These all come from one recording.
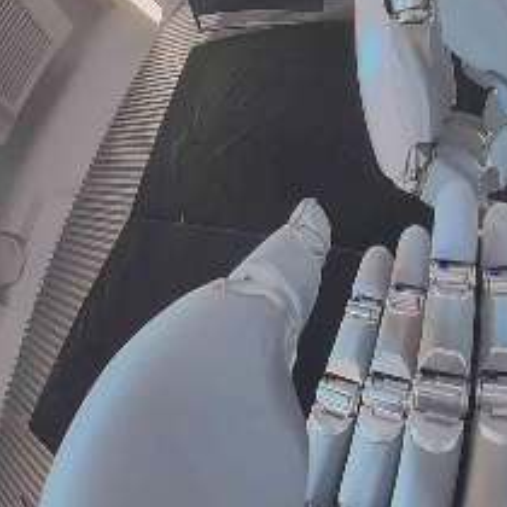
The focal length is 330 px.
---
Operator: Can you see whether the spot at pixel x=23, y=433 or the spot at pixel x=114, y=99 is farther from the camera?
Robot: the spot at pixel x=114, y=99
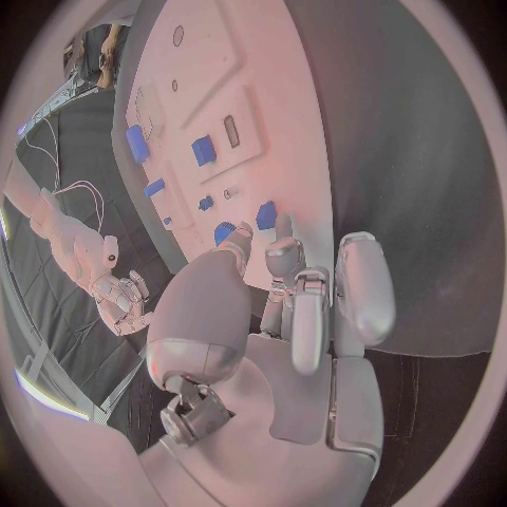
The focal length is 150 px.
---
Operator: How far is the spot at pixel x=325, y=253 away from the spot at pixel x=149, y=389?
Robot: 1.18 m
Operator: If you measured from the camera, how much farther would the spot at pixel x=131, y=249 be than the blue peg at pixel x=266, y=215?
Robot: 0.66 m
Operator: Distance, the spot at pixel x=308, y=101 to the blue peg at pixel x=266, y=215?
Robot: 0.08 m
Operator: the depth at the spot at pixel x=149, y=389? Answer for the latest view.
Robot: 0.63 m
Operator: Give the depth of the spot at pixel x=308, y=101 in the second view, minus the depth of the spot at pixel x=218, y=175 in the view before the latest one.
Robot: -1.00 m
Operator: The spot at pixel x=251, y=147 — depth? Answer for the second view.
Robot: 0.11 m
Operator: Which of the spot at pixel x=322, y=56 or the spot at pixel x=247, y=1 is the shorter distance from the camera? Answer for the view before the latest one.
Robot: the spot at pixel x=322, y=56
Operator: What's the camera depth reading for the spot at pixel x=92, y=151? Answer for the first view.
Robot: 1.64 m
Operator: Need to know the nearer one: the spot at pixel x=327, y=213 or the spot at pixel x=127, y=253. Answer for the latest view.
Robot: the spot at pixel x=327, y=213
